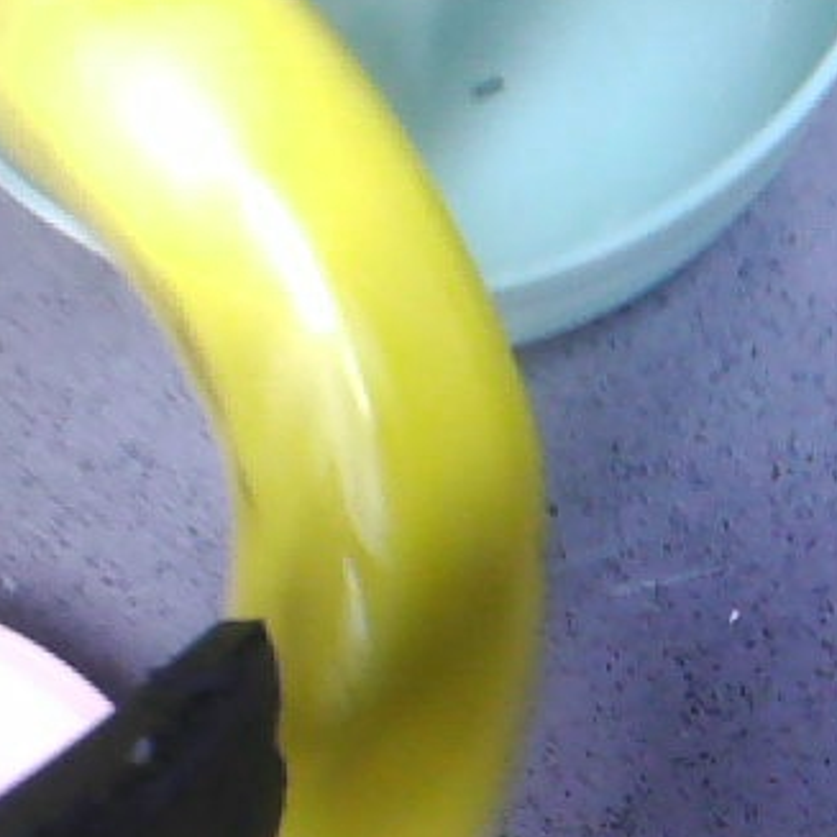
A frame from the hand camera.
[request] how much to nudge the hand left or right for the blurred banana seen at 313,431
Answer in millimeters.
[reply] left: 25 mm
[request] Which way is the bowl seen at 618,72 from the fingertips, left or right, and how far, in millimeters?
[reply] right: 16 mm
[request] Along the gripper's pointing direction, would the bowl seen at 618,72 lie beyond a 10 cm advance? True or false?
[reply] true
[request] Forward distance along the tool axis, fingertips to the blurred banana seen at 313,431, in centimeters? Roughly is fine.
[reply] roughly 2 cm
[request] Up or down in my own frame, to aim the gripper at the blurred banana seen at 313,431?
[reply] up
